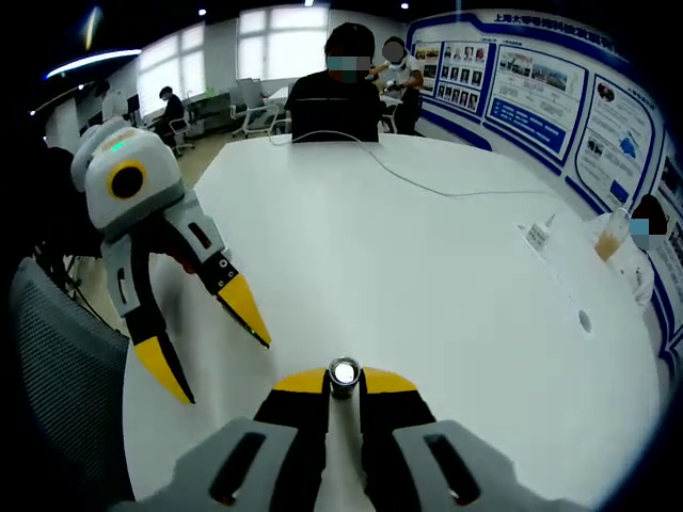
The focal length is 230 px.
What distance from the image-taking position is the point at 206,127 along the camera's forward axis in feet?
9.869

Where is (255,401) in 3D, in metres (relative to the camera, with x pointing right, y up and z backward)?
(-0.068, -0.104, -0.136)

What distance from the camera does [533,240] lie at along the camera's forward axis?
284mm

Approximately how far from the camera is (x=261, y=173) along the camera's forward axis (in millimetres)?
378

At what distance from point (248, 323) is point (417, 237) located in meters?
0.223

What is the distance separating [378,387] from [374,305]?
0.124m

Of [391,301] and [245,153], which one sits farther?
[245,153]

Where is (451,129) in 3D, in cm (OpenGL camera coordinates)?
(151.5, 190.7, -252.6)

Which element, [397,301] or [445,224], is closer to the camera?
[397,301]

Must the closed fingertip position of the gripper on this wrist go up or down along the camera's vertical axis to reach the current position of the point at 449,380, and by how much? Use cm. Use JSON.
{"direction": "down", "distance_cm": 3.6}

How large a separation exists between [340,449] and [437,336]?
4.97 inches

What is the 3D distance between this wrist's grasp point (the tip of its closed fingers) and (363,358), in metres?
0.047

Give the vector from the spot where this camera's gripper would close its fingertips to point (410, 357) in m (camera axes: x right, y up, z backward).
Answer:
(0.050, -0.017, -0.045)

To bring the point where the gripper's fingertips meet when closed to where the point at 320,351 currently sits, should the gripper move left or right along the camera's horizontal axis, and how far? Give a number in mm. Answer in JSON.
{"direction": "left", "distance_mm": 24}

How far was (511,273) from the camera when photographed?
9.58 inches

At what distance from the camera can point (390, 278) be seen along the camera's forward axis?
0.226 meters

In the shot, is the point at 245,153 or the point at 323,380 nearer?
the point at 323,380

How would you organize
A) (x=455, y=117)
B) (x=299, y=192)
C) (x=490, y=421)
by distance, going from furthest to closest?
(x=455, y=117), (x=299, y=192), (x=490, y=421)

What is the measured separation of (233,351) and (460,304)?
22.1 cm

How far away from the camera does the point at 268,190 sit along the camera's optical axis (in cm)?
33.3

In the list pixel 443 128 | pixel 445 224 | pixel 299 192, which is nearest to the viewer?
pixel 445 224

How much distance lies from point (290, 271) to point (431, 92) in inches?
154.42

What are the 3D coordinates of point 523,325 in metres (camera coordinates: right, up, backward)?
(0.203, -0.071, -0.190)

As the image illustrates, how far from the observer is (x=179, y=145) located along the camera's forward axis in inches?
105.58

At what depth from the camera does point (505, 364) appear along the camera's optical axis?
0.530ft

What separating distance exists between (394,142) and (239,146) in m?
0.425

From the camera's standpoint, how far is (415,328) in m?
0.189
